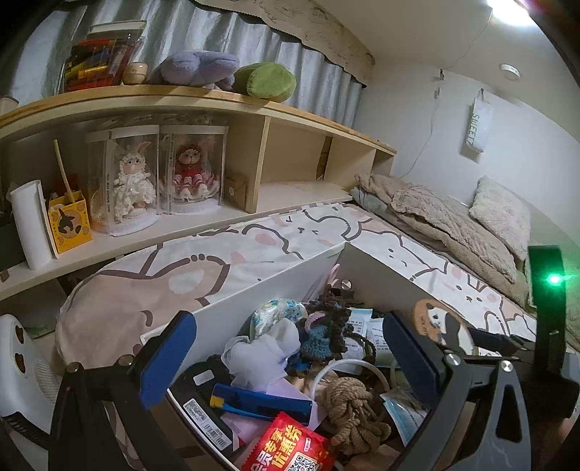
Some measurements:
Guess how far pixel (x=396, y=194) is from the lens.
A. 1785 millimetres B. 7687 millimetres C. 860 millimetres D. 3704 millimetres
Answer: C. 860 millimetres
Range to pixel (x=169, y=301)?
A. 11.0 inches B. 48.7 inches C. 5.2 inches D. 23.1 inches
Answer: A. 11.0 inches
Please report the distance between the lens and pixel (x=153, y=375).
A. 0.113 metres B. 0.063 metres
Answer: B. 0.063 metres
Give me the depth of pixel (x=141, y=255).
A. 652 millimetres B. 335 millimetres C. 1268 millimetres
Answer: B. 335 millimetres
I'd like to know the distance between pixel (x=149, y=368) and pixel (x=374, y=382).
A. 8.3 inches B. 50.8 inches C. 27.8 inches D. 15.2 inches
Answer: A. 8.3 inches
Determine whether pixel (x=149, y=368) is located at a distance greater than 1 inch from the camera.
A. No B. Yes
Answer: B. Yes
